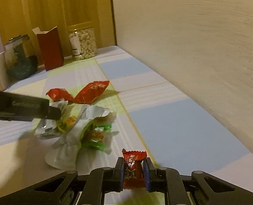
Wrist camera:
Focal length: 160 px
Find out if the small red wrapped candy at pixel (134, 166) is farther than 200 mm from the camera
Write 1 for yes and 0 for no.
0
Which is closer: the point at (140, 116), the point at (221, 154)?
The point at (221, 154).
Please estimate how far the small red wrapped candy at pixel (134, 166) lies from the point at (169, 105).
166 mm
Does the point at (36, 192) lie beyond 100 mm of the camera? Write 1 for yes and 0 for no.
0
